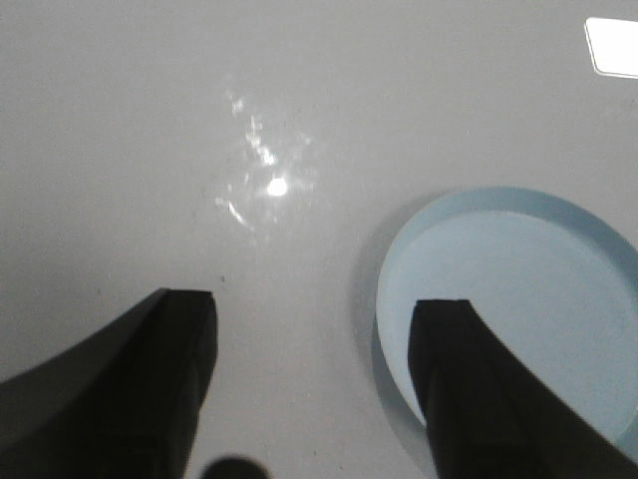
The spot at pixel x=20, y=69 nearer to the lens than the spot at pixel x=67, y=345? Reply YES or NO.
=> NO
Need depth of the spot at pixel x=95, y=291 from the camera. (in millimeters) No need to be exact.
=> From the lens, the spot at pixel x=95, y=291 is about 309mm away.
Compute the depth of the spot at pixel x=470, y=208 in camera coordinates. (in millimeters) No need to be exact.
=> The camera's distance to the spot at pixel x=470, y=208 comes out to 351mm.
